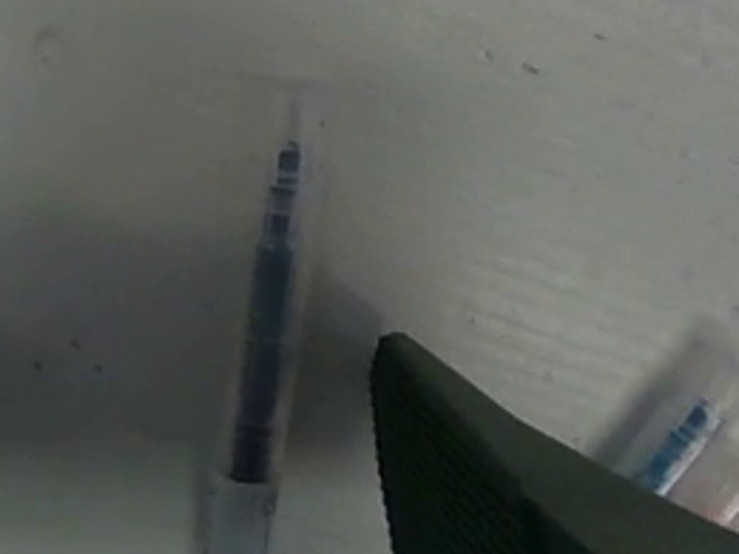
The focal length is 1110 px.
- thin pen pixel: column 245, row 535
